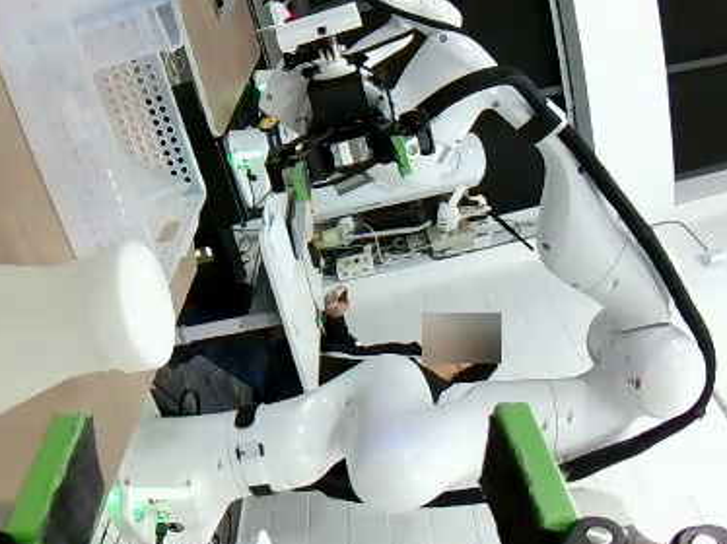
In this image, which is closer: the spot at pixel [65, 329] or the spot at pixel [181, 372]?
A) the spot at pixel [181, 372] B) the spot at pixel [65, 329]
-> B
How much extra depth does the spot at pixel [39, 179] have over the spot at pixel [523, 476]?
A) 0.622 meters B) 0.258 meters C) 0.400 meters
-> C
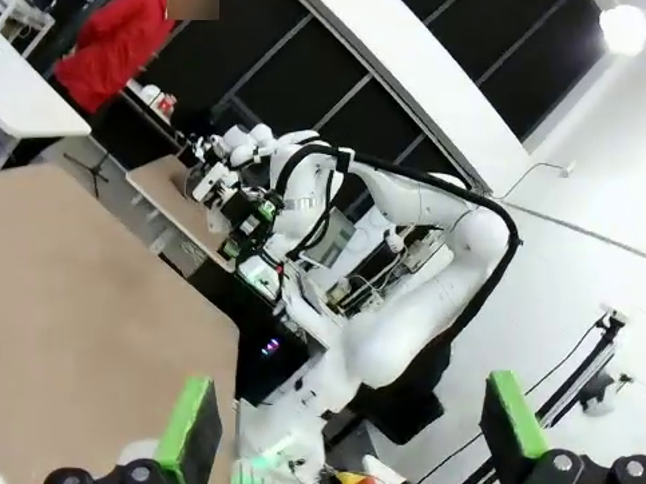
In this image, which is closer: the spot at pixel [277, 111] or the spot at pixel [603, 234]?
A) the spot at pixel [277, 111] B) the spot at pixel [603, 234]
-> B
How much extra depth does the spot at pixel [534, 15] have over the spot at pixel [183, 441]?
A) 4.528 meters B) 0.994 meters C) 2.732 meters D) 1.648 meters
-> A
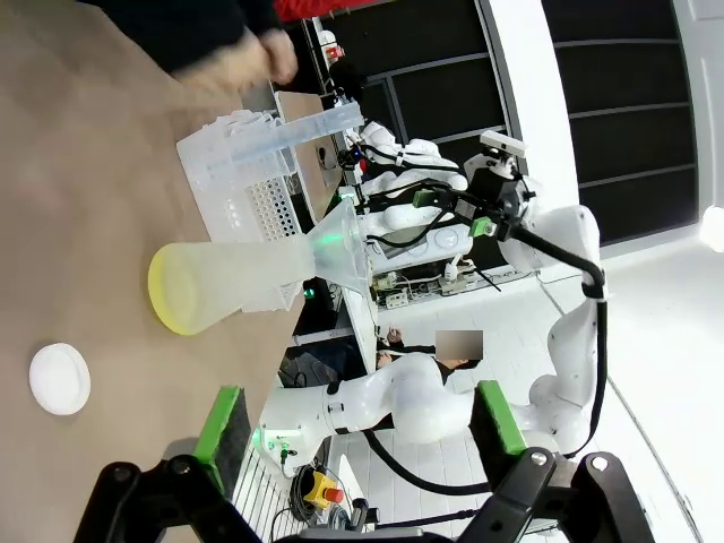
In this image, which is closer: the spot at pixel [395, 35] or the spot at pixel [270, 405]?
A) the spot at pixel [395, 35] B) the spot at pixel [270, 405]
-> B
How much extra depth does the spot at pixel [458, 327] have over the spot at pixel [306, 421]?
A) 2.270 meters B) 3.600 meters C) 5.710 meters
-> B
